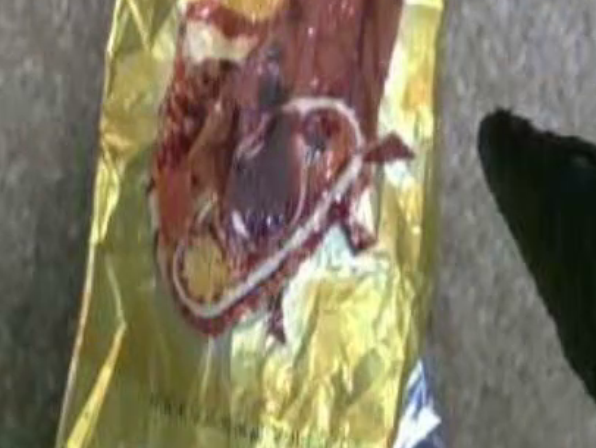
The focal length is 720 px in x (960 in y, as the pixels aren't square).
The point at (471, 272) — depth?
Approximately 0.165 m
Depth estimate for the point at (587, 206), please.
Approximately 0.111 m
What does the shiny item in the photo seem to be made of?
It seems to be made of thin foil or shiny plastic film.
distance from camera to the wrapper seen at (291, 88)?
Approximately 0.142 m
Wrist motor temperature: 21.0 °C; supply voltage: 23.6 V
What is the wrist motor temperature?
The wrist motor temperature is 21.0 °C.
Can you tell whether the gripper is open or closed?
No, too little of it shows
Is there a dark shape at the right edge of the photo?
Yes, there is
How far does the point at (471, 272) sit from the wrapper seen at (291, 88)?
Approximately 0.051 m
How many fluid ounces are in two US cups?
16 fluid ounces
